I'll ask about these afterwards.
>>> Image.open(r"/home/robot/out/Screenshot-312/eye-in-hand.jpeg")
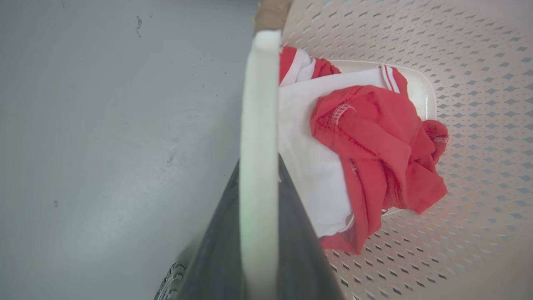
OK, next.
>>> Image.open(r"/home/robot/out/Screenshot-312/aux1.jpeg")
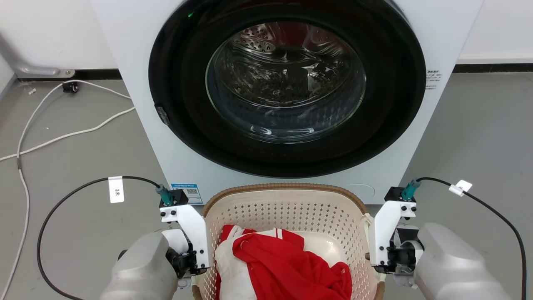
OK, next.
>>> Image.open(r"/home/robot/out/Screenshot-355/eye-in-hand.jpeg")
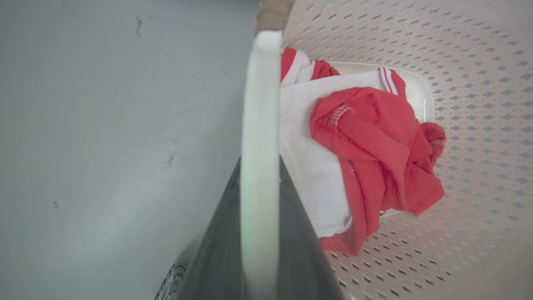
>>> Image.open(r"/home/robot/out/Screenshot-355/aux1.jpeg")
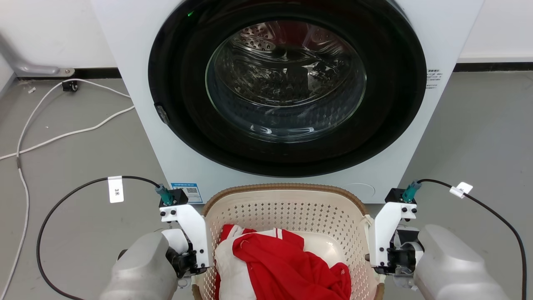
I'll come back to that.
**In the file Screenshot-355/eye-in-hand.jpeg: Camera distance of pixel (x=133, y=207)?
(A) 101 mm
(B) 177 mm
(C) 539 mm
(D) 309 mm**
D

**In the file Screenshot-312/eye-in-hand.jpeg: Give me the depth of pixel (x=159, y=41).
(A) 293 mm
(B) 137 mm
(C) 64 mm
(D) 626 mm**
A

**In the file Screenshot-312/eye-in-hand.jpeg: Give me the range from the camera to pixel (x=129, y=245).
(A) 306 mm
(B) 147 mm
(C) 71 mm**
A

